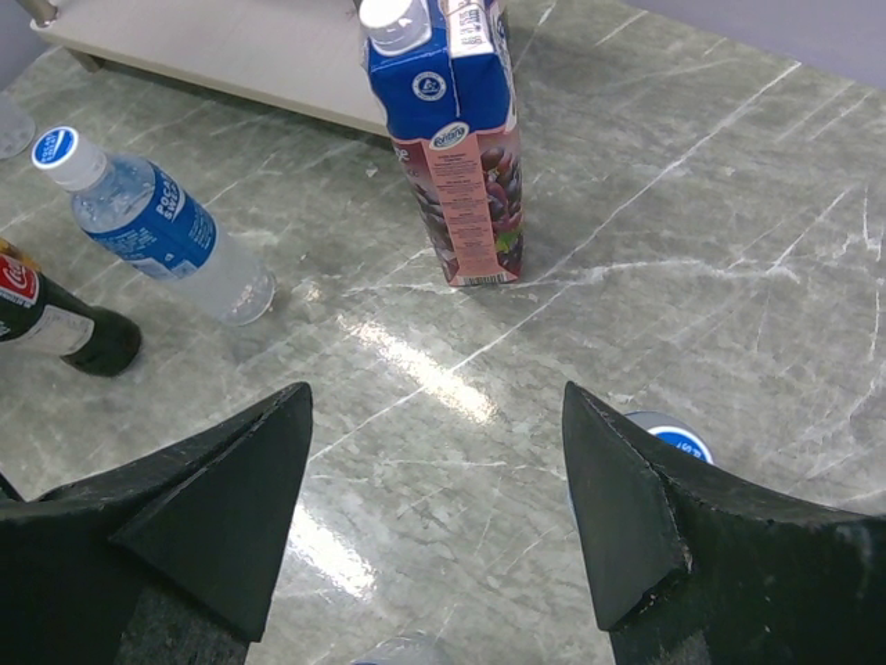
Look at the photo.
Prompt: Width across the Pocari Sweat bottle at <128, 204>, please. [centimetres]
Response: Around 6.1 cm

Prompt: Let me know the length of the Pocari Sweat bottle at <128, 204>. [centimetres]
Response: Around 20.5 cm

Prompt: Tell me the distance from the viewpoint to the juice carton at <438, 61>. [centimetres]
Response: Around 25.2 cm

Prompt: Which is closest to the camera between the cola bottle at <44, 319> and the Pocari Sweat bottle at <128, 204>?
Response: The Pocari Sweat bottle

